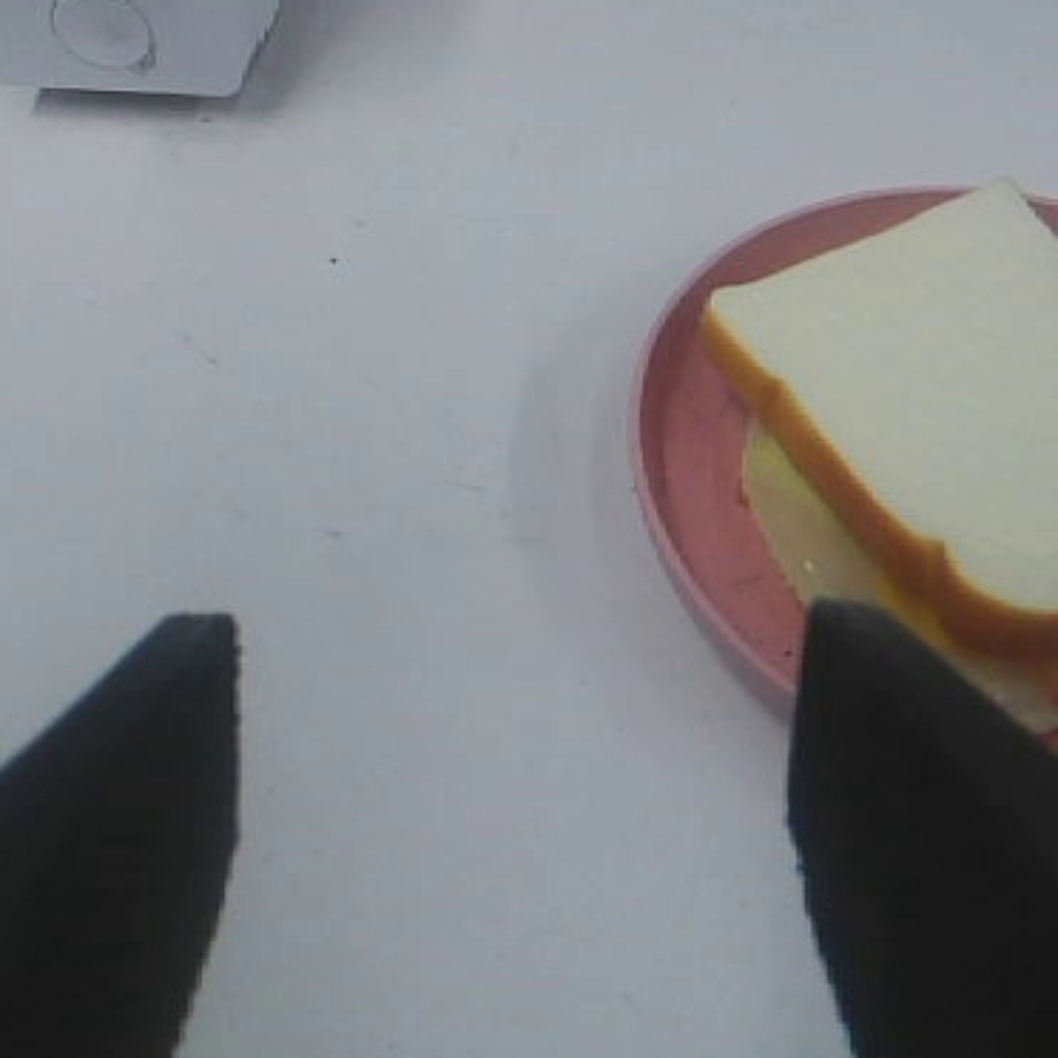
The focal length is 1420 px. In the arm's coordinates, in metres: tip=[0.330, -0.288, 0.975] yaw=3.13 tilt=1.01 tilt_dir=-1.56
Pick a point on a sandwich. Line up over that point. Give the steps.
Sandwich: at (991, 425)
Spot straight below the gripper: below the image
Offset right in the image ≈ 0.122 m
Offset up in the image ≈ 0.154 m
Image right, in the arm's axes = (cos(yaw), sin(yaw)) = (cos(3.13), sin(3.13)) = (-1.000, 0.012)
Image up, in the arm's axes = (-sin(yaw), cos(yaw)) = (-0.012, -1.000)
Move = offset right × image right + offset up × image up = 0.122 × (-1.000, 0.012) + 0.154 × (-0.012, -1.000) = (-0.124, -0.153) m
Target = tip + move = (0.330, -0.288) + (-0.124, -0.153) = (0.206, -0.441) m
Distance to move = √((-0.124)² + (-0.153)²) = 0.197 m
Lined up already (within 0.02 m)? 0.197 ≥ 0.02, so no
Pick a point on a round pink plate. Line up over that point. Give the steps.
Round pink plate: at (701, 456)
Spot straight below the gripper: below the image
Offset right in the image ≈ 0.055 m
Offset up in the image ≈ 0.177 m
Image right, in the arm's axes = (cos(yaw), sin(yaw)) = (cos(3.13), sin(3.13)) = (-1.000, 0.012)
Image up, in the arm's axes = (-sin(yaw), cos(yaw)) = (-0.012, -1.000)
Move = offset right × image right + offset up × image up = 0.055 × (-1.000, 0.012) + 0.177 × (-0.012, -1.000) = (-0.057, -0.176) m
Target = tip + move = (0.330, -0.288) + (-0.057, -0.176) = (0.273, -0.464) m
Distance to move = √((-0.057)² + (-0.176)²) = 0.185 m
Lined up already (within 0.02 m)? 0.185 ≥ 0.02, so no
